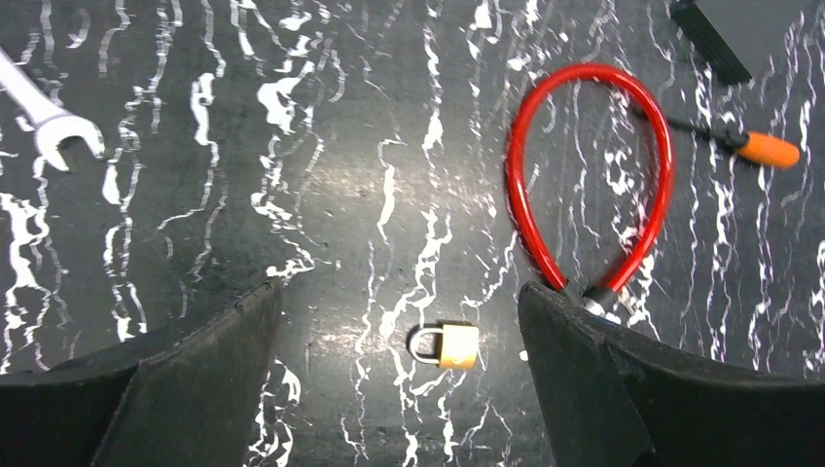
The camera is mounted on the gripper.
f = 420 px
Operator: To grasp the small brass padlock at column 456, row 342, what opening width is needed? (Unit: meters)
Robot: roughly 0.036 m
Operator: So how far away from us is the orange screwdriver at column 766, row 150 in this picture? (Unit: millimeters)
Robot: Close to 413 mm.
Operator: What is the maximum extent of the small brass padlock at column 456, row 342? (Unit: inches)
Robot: 2.3 in.
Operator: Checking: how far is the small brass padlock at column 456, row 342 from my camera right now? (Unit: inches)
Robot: Its depth is about 13.8 in.
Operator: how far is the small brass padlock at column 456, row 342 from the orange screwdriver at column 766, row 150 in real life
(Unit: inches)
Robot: It's about 14.4 in.
